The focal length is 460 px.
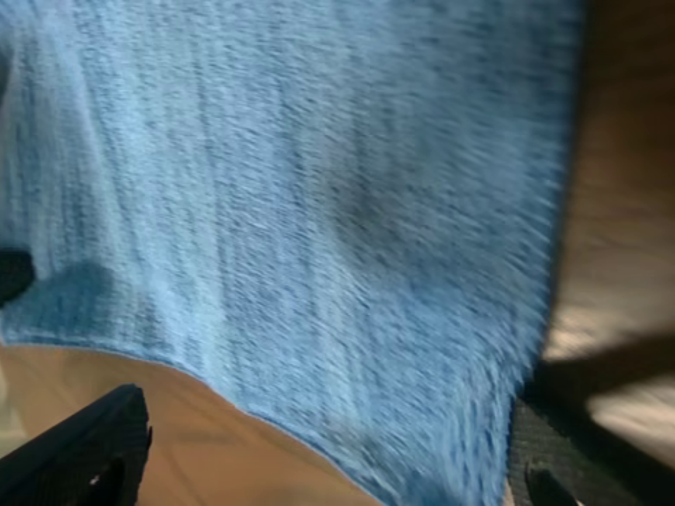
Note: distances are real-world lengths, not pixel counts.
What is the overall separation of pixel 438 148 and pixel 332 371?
2.81 inches

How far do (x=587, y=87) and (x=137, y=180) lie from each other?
6.03 inches

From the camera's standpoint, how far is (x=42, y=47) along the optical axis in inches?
7.26

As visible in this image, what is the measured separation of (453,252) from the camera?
95mm

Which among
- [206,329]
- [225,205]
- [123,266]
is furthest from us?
[123,266]

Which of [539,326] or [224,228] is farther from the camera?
[224,228]

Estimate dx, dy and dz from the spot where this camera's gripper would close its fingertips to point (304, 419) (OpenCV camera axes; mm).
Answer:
(-7, 19, 51)

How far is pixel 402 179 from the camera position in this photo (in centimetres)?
9.7

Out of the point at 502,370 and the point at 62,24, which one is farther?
the point at 62,24

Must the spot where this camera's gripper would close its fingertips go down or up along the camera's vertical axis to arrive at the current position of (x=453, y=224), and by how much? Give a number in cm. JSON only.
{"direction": "up", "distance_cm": 4.0}

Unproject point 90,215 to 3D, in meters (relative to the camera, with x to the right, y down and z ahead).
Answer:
(-0.111, -0.017, 0.200)

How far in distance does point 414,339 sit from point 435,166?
4.1 centimetres

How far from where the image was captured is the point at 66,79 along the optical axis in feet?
0.595

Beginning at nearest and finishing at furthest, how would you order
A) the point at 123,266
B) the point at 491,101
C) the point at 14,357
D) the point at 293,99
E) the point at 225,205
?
the point at 491,101 < the point at 293,99 < the point at 225,205 < the point at 123,266 < the point at 14,357

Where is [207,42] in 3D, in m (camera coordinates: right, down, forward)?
(-0.036, -0.058, 0.124)

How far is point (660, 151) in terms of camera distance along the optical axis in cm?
6.7

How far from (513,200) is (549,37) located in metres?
0.027

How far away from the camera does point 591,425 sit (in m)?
0.086

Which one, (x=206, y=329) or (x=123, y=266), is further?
(x=123, y=266)

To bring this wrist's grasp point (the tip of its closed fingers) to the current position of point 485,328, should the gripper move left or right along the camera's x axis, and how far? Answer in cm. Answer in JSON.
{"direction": "right", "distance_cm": 3.4}

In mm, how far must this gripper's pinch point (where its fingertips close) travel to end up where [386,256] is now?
38

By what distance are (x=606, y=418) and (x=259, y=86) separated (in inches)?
4.15

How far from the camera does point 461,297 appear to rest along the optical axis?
97 millimetres

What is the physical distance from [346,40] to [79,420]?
8.9 centimetres

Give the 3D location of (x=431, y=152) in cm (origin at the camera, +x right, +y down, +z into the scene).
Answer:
(1.8, -2.0, 9.1)

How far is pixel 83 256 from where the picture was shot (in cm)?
20.7

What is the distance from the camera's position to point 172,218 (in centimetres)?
16.4
